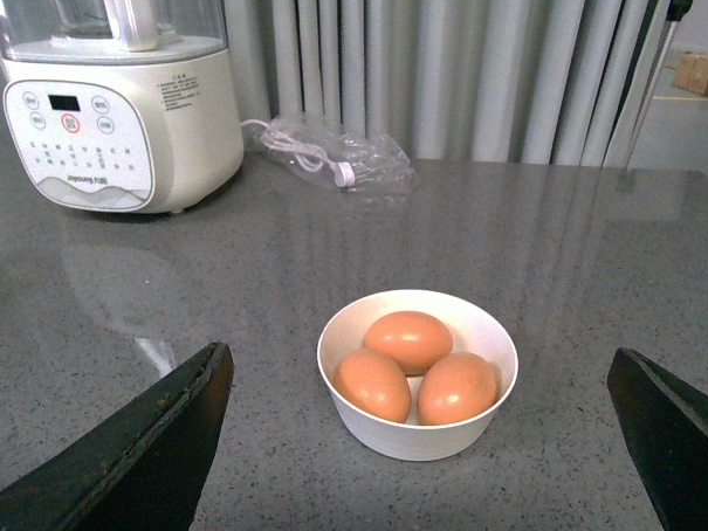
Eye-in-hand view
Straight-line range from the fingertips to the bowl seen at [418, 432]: 6.0 inches.
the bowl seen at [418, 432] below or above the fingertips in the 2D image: Below.
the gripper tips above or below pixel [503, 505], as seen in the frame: Above.
